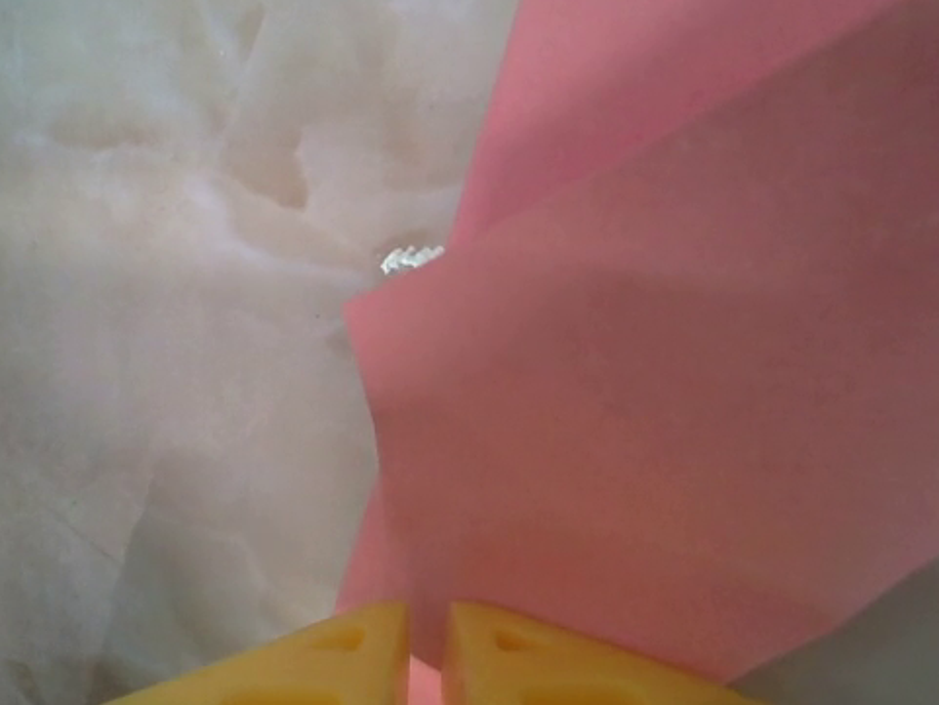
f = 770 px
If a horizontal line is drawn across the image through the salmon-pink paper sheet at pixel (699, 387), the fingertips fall below it.
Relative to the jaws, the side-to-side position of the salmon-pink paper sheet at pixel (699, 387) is 0.025 meters right.
